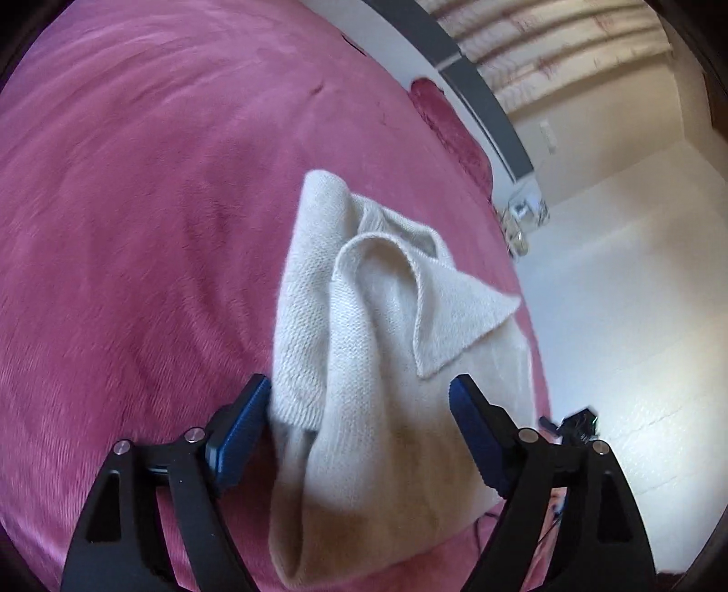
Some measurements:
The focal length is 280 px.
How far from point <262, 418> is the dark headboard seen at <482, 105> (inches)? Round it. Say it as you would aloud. Seventy-six inches
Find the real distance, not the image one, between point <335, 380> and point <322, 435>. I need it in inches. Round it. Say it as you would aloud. One inch
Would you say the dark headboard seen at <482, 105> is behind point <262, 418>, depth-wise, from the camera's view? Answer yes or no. Yes
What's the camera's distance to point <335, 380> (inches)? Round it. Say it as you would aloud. Five inches
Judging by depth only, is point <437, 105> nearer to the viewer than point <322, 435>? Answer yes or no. No
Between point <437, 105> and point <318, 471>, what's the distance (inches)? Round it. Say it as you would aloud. Sixty-two inches
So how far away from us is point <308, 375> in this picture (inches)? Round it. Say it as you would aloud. Five inches
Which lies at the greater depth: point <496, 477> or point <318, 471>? Point <318, 471>
